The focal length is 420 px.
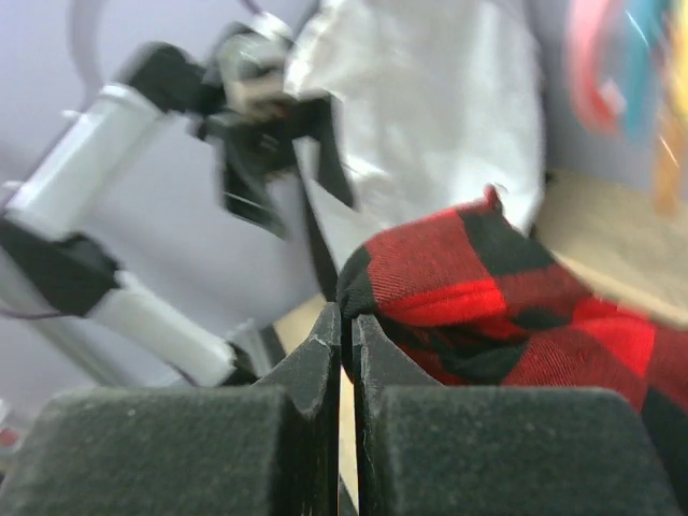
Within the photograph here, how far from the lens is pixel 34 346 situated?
78.4cm

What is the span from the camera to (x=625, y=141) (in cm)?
74.7

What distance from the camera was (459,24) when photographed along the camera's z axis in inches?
26.28

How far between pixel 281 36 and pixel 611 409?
0.421m

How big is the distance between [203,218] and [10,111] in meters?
0.327

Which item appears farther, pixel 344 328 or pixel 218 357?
pixel 218 357

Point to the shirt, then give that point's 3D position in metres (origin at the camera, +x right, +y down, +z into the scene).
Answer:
(473, 301), at (0.043, 0.013, 0.149)

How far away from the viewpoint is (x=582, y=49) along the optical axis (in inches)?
8.23

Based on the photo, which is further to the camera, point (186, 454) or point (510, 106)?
point (510, 106)

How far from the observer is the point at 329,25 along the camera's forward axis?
61.8cm

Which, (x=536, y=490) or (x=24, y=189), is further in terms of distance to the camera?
(x=24, y=189)

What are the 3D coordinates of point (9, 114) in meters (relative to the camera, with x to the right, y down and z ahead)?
(-0.521, -0.227, 0.634)

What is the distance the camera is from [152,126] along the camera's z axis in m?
0.443

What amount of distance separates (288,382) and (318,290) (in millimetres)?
887

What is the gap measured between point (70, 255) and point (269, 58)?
0.297 meters

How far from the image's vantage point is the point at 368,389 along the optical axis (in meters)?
0.074

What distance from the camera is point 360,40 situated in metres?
0.639

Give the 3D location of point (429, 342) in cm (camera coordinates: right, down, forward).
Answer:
(2.8, 2.9, 15.3)
